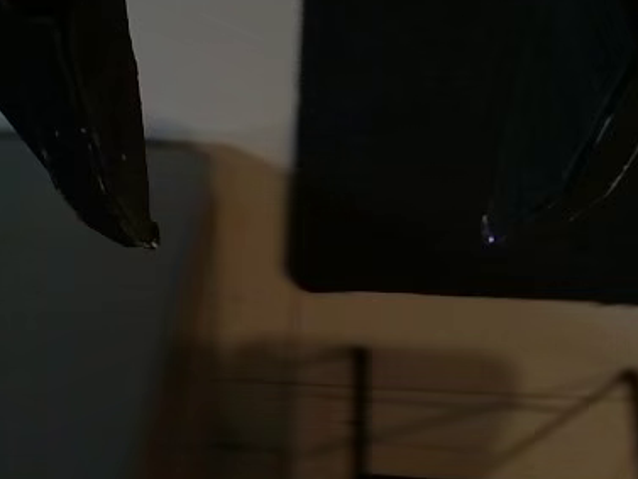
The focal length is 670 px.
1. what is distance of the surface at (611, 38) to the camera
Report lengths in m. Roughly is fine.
0.08
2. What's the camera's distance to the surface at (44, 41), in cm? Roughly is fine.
7
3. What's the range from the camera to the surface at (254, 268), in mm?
849
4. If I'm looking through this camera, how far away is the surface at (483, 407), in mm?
963
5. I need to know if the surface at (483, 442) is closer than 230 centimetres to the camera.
yes
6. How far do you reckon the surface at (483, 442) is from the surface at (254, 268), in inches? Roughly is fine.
18
